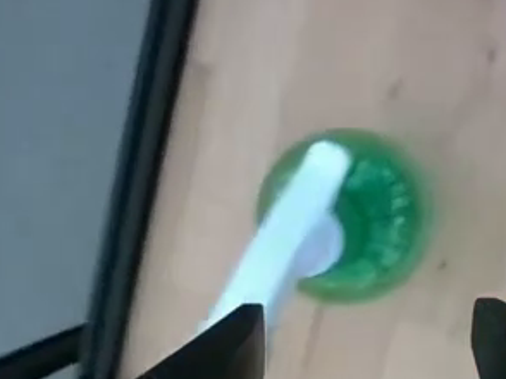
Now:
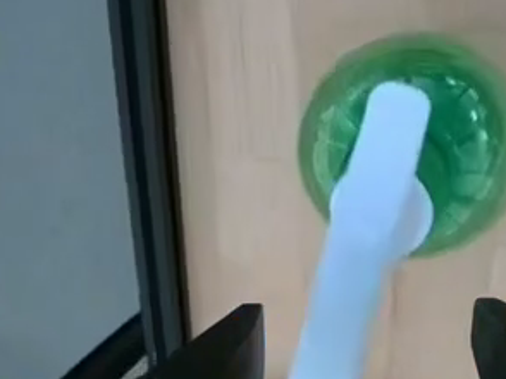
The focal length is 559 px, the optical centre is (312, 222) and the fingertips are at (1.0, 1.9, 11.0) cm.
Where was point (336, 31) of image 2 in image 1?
[310, 118]
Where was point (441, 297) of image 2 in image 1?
[348, 353]
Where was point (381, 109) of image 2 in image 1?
[315, 160]
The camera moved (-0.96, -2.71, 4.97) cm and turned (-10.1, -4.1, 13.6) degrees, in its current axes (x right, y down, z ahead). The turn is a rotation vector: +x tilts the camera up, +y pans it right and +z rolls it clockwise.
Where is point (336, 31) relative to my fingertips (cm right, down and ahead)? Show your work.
Same point in image 1: (310, 118)
Lens distortion: small
Without the rotation = (310, 118) rotated by (10.1, 4.1, -13.6) degrees = (313, 11)
Shift in x = 313 - 336 = -23 px
Pixels from centre = 313 - 312 = 1 px
Depth = (focal length * move right - pixels from centre * move ahead) / shift = (559 * (-0.96) - 1 * 4.97) / (-23) = (-536.64 - 4.97) / (-23) = -541.61 / (-23) = 23.5 cm
Right of the camera = (x - centre x) * depth / focal length = (336 - 312) * 23.5 / 559 = 1.0 cm
Down from the camera = (y - centre y) * depth / focal length = (31 - 222) * 23.5 / 559 = -8.0 cm
From the fingertips = (right, down, depth) - fingertips = (1.0, -8.0, 23.5) - (1.0, 1.9, 11.0) = (0.0, -9.9, 12.5) cm
Would closing now pinch that exact spot? no
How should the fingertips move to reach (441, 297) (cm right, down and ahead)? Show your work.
Same point in image 1: (348, 353)
Lens distortion: small
Without the rotation = (348, 353) rotated by (10.1, 4.1, -13.6) degrees = (405, 237)
Shift in y = 237 - 297 = -60 px
Pixels from centre = 237 - 222 = 15 px
Depth = (focal length * move down - pixels from centre * move ahead) / shift = (559 * (-2.71) - 15 * 4.97) / (-60) = (-1514.89 - 74.55) / (-60) = -1589.44 / (-60) = 26.5 cm
Right of the camera = (x - centre x) * depth / focal length = (441 - 312) * 26.5 / 559 = 6.1 cm
Down from the camera = (y - centre y) * depth / focal length = (297 - 222) * 26.5 / 559 = 3.6 cm
From the fingertips = (right, down, depth) - fingertips = (6.1, 3.6, 26.5) - (1.0, 1.9, 11.0) = (5.1, 1.7, 15.5) cm
Would closing now pinch that exact spot? no
